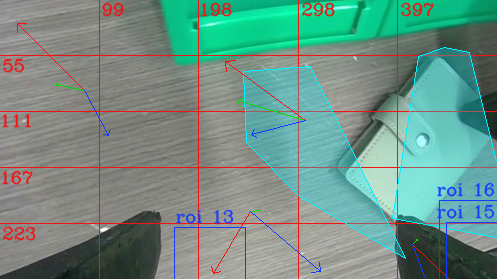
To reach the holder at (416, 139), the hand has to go right.
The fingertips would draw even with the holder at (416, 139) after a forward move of 11.1 centimetres.
